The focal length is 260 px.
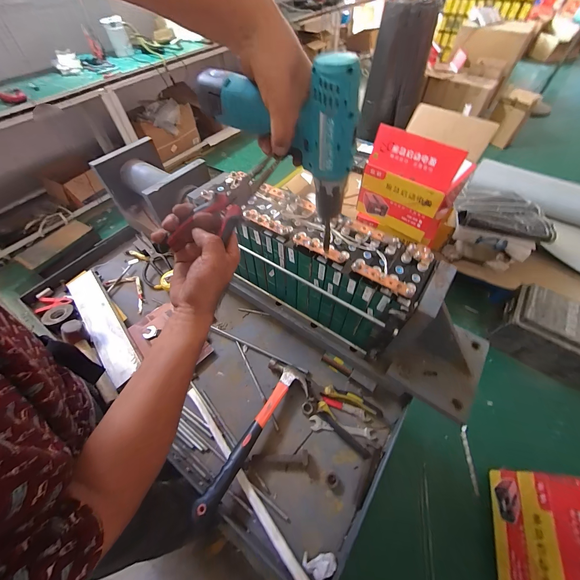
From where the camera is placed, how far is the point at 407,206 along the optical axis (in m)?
1.089

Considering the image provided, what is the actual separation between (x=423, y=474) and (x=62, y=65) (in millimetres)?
3224

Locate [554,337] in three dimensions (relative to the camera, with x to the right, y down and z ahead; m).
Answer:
(1.144, 0.203, 1.107)

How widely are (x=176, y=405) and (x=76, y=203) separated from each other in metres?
2.420

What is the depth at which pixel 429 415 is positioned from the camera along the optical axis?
4.062 feet

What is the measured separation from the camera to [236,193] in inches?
12.95

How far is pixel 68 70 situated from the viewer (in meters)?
1.739

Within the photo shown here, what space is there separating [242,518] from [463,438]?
1.055 metres

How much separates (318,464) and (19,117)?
2307mm

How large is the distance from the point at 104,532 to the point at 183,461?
32.6 centimetres

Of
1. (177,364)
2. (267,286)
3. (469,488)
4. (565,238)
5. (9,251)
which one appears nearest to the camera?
(177,364)

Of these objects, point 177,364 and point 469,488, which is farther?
point 469,488

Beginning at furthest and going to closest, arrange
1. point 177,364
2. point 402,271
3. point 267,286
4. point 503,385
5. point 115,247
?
point 503,385 → point 115,247 → point 267,286 → point 402,271 → point 177,364

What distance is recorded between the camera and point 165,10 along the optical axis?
240 mm

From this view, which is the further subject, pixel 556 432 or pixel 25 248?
pixel 25 248

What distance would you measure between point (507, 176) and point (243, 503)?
7.773 feet

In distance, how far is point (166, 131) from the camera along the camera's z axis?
7.342 ft

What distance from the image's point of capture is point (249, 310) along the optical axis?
750mm

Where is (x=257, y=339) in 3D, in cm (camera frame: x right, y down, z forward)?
(-8.8, 13.6, 69.7)

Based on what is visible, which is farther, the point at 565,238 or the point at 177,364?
the point at 565,238

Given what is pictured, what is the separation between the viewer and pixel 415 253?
1.480ft

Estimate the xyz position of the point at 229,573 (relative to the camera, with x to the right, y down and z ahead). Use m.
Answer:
(-0.206, 0.968, 0.875)

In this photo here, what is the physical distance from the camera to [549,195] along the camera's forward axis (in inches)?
64.53
